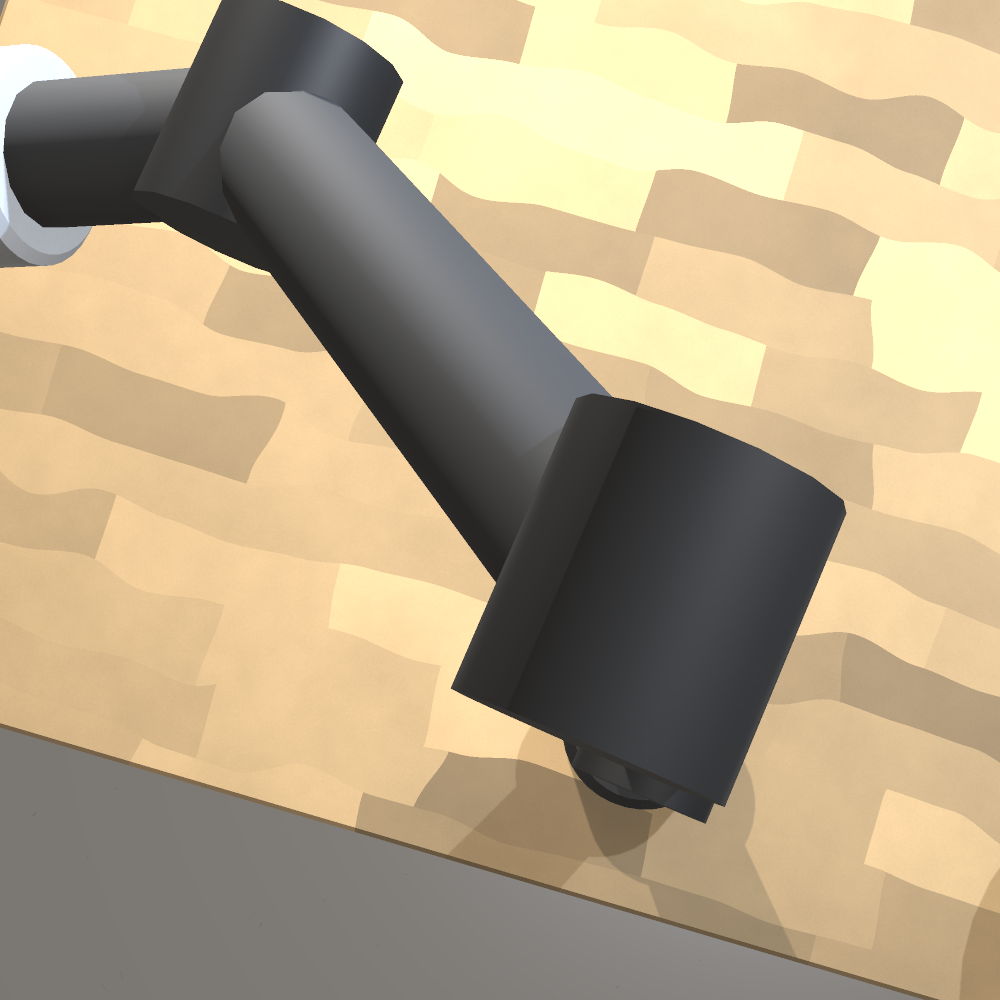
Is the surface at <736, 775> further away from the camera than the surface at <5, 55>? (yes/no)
no
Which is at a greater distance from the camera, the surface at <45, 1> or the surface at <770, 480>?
The more distant is the surface at <45, 1>.
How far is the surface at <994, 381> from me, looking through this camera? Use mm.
The surface at <994, 381> sits about 971 millimetres away.
